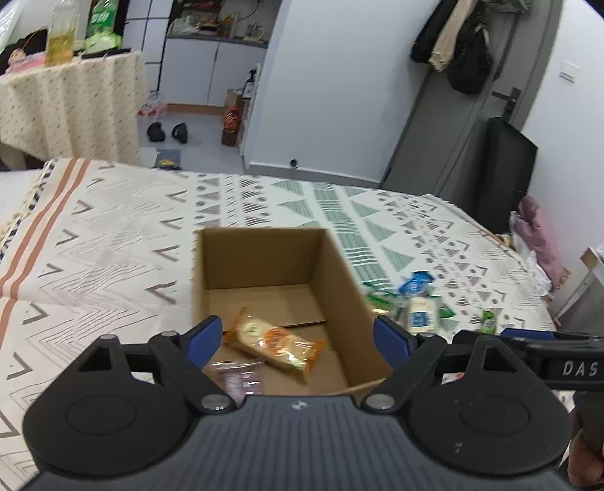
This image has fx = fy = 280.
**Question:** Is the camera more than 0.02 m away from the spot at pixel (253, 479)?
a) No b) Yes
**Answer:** b

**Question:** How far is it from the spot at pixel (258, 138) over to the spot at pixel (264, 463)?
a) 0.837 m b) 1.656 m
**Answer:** b

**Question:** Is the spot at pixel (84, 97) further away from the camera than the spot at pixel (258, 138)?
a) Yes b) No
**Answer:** b

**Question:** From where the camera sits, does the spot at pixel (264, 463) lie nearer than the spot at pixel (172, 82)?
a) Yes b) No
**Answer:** a

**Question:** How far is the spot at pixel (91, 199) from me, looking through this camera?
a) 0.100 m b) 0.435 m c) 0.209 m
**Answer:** b

